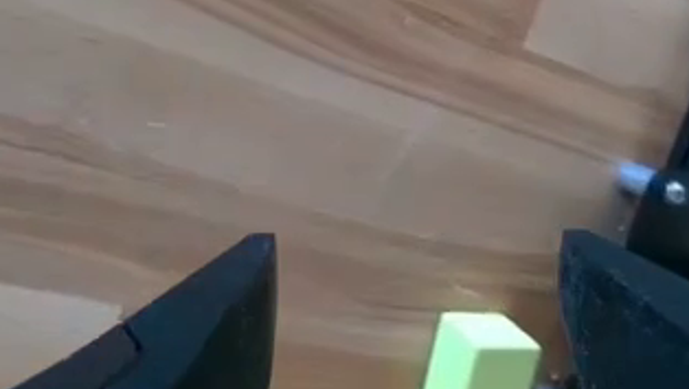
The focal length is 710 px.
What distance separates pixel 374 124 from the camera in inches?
10.30

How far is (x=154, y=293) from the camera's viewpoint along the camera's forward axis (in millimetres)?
254

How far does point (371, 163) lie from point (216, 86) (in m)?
0.065

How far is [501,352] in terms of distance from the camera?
0.272 meters

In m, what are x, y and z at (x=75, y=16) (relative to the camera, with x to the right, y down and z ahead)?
(-0.084, -0.056, 0.220)

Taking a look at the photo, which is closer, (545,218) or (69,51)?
(69,51)

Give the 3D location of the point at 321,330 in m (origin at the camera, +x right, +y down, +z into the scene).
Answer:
(-0.009, 0.052, 0.280)

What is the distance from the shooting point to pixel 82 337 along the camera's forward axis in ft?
0.823

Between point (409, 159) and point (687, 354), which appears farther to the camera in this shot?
point (409, 159)

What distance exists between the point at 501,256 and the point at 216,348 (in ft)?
0.769

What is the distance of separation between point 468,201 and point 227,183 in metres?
0.097

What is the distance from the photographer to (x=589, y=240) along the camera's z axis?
0.337 ft

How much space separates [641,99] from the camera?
297 millimetres

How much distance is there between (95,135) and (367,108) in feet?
0.309

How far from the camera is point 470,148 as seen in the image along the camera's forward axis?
278mm

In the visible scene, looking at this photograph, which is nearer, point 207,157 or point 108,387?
point 108,387

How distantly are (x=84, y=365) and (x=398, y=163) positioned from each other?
8.21 inches

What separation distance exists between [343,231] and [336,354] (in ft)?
0.167

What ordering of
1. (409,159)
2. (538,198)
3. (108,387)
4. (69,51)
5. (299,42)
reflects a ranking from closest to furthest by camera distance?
(108,387), (69,51), (299,42), (409,159), (538,198)

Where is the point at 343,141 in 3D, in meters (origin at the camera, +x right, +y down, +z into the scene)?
(0.000, -0.020, 0.260)

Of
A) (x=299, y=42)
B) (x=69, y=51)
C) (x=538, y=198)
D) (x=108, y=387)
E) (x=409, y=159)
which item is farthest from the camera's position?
(x=538, y=198)

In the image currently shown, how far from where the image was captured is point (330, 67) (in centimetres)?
25.0

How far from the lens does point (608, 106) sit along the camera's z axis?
29.3 cm
